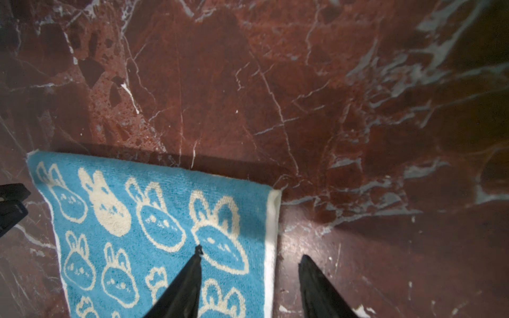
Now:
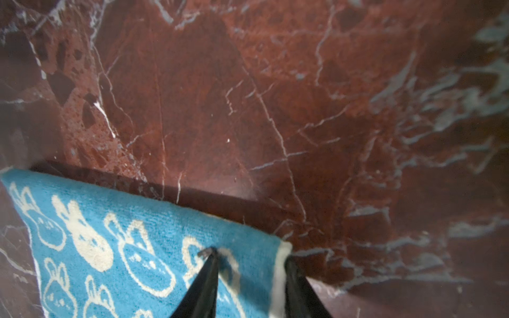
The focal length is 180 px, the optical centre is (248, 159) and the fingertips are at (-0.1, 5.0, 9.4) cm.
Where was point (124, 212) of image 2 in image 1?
[143, 176]
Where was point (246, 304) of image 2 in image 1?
[246, 241]
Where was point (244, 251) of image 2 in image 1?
[243, 195]
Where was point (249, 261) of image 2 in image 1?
[247, 201]
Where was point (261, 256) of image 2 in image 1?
[256, 196]
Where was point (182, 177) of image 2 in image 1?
[197, 145]
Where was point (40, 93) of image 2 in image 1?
[70, 77]
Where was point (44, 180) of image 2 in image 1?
[71, 157]
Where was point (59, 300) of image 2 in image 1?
[79, 268]
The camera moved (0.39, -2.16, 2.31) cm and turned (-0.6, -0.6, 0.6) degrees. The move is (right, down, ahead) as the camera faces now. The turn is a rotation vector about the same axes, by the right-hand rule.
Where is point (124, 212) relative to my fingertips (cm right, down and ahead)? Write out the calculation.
Same point in image 1: (143, 176)
Lens distortion: small
Without the rotation = (143, 176) rotated by (0.6, 0.6, -0.6) degrees = (146, 175)
Parallax in y = 175 - 212 = -37 px
Pixels from centre = 175 - 159 = 16 px
Depth = (focal length * move down - pixels from centre * move ahead) / parallax = (180 * (-2.16) - 16 * 2.31) / (-37) = (-388.8 - 36.96) / (-37) = -425.76 / (-37) = 11.5 cm
Right of the camera ≈ -7.9 cm
Down from the camera ≈ 3.2 cm
From the fingertips = (right, down, depth) - fingertips = (-7.9, 3.2, 11.5) - (-0.1, 5.0, 9.4) = (-7.8, -1.8, 2.1) cm
Between the fingers? no
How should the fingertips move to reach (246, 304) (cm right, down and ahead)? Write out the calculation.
Same point in image 1: (246, 241)
Lens distortion: small
Without the rotation = (246, 241) rotated by (0.6, 0.6, -0.6) degrees = (249, 239)
Parallax in y = 239 - 304 = -65 px
Pixels from centre = 239 - 159 = 80 px
Depth = (focal length * move down - pixels from centre * move ahead) / parallax = (180 * (-2.16) - 80 * 2.31) / (-65) = (-388.8 - 184.8) / (-65) = -573.6 / (-65) = 8.8 cm
Right of the camera ≈ 0.0 cm
Down from the camera ≈ 6.7 cm
From the fingertips = (right, down, depth) - fingertips = (0.0, 6.7, 8.8) - (-0.1, 5.0, 9.4) = (0.1, 1.7, -0.6) cm
Between the fingers? maybe
